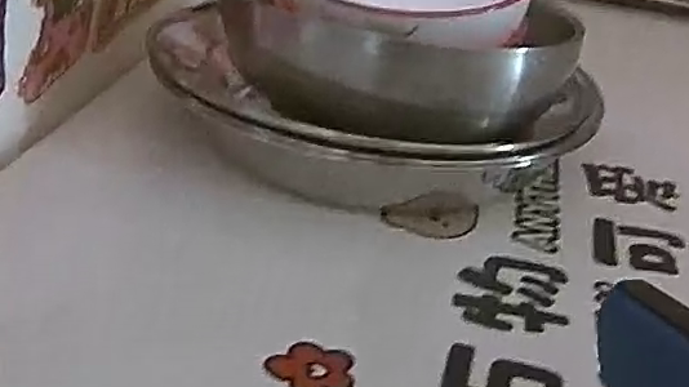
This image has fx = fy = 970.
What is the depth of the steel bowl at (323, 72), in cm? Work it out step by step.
Real size ~ 10.9 cm
Edges: (225, 35), (565, 83)
Apparent size = sqrt((565 - 225)**2 + (83 - 35)**2) = 343 px
Depth = focal length * real size / apparent size = 970 * 10.9 / 343 = 30.8 cm
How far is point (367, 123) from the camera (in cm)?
28.9
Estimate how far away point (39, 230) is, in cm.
27.1
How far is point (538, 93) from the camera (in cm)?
29.6
